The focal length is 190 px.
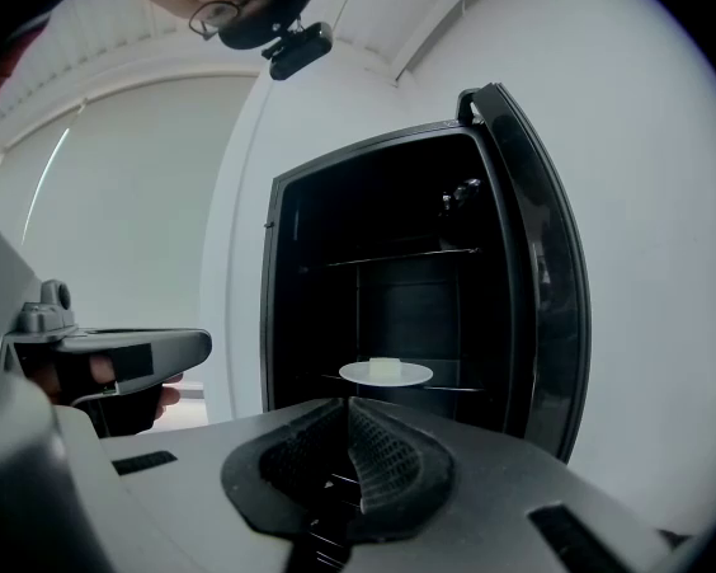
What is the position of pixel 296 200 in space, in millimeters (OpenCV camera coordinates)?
(-119, -172, 351)

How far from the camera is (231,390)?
0.553 m

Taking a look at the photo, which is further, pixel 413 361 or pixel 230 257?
pixel 230 257

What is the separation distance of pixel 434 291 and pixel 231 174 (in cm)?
87.8

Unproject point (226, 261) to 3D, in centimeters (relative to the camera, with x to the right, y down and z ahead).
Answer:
(-46.9, -9.8, 60.0)

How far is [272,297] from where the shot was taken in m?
0.293

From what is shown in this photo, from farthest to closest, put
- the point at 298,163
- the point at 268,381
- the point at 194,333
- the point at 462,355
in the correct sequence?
the point at 298,163 → the point at 462,355 → the point at 268,381 → the point at 194,333

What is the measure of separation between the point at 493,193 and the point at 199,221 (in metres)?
1.084

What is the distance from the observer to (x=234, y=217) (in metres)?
0.633

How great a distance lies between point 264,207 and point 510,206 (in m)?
0.777

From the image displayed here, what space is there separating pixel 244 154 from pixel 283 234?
0.706m

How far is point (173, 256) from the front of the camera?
66.4cm

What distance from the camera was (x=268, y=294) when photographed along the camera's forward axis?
297 millimetres

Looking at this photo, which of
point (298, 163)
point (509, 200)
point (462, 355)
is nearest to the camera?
point (509, 200)

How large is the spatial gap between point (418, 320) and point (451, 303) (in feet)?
0.320

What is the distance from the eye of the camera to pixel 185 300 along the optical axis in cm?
66.6

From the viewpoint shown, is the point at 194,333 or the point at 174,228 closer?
the point at 194,333

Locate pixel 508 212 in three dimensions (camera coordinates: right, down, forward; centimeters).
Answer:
(15.4, -7.7, 16.6)

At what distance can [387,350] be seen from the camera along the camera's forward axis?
1.698 feet

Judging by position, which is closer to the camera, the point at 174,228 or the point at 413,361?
the point at 413,361

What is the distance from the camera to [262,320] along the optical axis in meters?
0.293

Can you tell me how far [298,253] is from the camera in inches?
14.03

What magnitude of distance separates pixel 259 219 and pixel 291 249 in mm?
467
